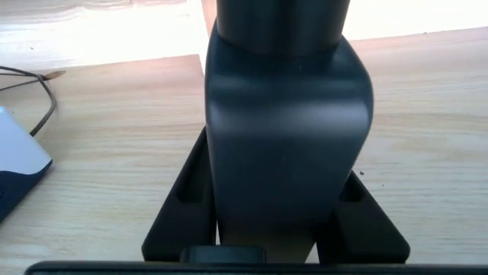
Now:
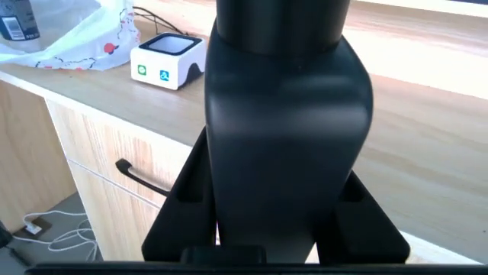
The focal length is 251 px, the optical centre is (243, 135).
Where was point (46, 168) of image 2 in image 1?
out of view
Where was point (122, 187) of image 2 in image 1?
out of view
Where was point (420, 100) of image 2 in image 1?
[441, 67]
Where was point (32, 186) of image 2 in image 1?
out of view
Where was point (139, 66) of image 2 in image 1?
out of view
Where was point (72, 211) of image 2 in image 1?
out of view
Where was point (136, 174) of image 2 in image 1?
out of view
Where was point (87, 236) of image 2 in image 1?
out of view
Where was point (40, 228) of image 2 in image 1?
out of view
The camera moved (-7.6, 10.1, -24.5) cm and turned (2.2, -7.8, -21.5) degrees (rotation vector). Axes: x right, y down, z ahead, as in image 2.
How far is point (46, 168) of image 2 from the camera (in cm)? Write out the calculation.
In image 1: out of view, so can't triangulate
Estimated depth ≈ 122.2 cm
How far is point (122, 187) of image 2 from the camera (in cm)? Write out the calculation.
In image 1: out of view, so can't triangulate
Estimated depth ≈ 43.3 cm
